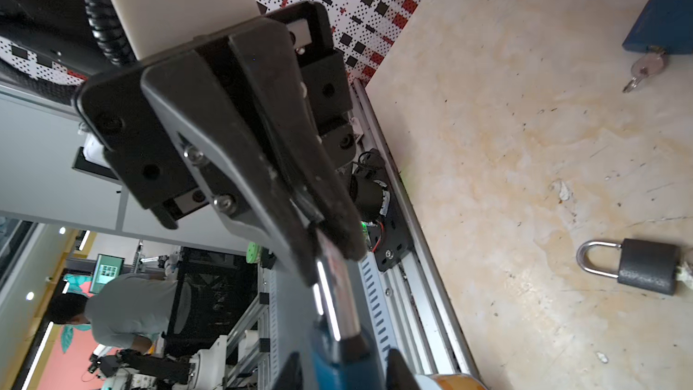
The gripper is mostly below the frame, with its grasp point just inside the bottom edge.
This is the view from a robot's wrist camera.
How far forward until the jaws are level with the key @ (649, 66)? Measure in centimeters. ~19.6 centimeters
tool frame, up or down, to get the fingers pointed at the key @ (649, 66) up
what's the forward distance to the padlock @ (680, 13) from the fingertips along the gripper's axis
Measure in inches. ~7.7 inches
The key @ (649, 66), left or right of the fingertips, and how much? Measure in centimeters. right by 24.6 centimeters
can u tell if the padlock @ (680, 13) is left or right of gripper right
